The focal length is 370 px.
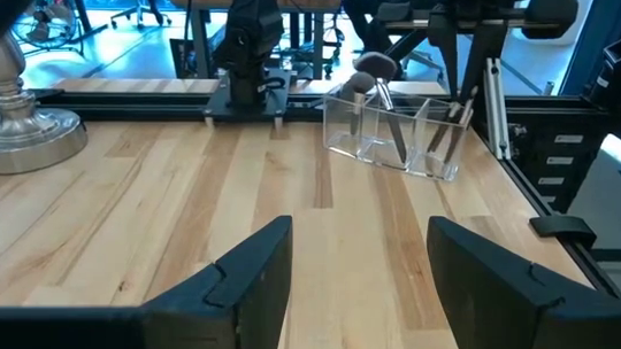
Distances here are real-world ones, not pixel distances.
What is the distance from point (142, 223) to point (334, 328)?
0.780 ft

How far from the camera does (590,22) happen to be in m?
2.313

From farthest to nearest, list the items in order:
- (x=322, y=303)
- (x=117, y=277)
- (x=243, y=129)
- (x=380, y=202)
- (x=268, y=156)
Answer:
1. (x=243, y=129)
2. (x=268, y=156)
3. (x=380, y=202)
4. (x=117, y=277)
5. (x=322, y=303)

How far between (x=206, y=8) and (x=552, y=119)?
1.678 meters

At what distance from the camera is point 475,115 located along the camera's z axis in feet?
1.882

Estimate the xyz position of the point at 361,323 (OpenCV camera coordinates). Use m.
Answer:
(0.042, 0.120, 0.301)

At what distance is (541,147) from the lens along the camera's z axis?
607mm

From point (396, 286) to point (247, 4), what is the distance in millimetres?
422

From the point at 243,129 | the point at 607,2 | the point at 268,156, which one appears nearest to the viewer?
the point at 268,156

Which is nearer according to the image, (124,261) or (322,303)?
(322,303)

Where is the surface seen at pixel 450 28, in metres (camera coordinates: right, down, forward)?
(0.150, -0.158, 0.390)

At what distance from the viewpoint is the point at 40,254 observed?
1.214 feet

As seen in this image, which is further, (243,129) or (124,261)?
(243,129)

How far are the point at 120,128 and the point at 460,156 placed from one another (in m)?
0.516

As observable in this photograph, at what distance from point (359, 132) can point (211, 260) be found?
0.256 m

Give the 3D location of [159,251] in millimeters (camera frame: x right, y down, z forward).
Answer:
(-147, 75, 370)

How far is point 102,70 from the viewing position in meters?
3.285

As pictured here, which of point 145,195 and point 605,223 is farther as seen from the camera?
point 605,223

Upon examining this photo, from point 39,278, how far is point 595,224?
6.694 ft

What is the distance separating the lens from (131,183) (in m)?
0.469

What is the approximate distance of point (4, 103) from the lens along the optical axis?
0.485 m

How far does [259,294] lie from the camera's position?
7.2cm

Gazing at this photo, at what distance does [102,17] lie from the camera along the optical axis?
13.889 ft
